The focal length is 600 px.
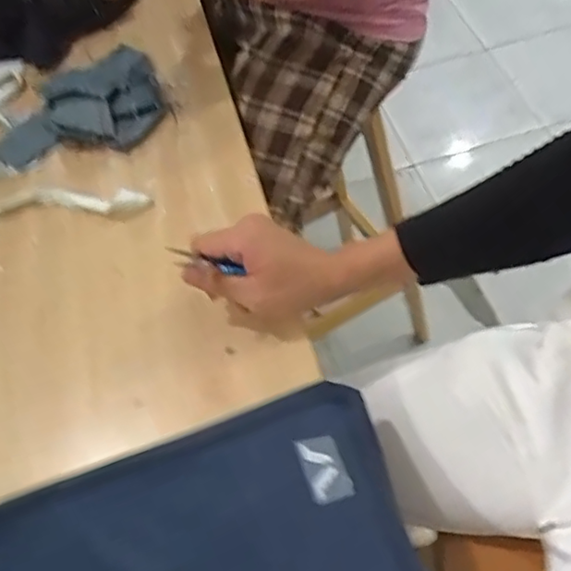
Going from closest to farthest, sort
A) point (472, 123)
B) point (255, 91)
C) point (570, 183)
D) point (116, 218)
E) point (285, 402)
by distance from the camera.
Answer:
point (570, 183)
point (285, 402)
point (116, 218)
point (255, 91)
point (472, 123)

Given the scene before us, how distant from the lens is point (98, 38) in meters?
0.863

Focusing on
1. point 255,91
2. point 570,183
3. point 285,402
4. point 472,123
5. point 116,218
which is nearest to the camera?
point 570,183

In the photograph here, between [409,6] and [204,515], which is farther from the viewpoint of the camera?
[409,6]

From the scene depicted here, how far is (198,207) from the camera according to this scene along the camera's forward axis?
68.0cm

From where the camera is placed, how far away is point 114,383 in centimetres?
56.8

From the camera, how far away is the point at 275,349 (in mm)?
551

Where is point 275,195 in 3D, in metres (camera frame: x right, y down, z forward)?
(-0.010, -0.105, 0.735)

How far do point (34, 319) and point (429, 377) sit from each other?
397mm

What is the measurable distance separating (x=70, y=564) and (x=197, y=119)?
52.2cm

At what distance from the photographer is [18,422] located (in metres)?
0.556

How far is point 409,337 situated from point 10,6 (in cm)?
100.8

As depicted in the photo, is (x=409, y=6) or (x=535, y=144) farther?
(x=535, y=144)

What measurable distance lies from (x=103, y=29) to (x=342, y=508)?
0.720 metres

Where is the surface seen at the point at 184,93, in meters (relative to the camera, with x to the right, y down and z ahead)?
(-0.124, -0.235, 0.779)

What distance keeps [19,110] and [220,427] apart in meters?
0.538

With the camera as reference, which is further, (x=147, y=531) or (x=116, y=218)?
(x=116, y=218)

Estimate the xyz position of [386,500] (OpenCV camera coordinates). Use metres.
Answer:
(0.080, 0.171, 0.461)

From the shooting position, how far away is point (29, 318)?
2.047ft

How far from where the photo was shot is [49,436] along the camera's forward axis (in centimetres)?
55.0

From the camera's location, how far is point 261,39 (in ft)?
2.630

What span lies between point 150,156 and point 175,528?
1.413 feet

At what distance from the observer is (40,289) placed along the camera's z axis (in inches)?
25.10
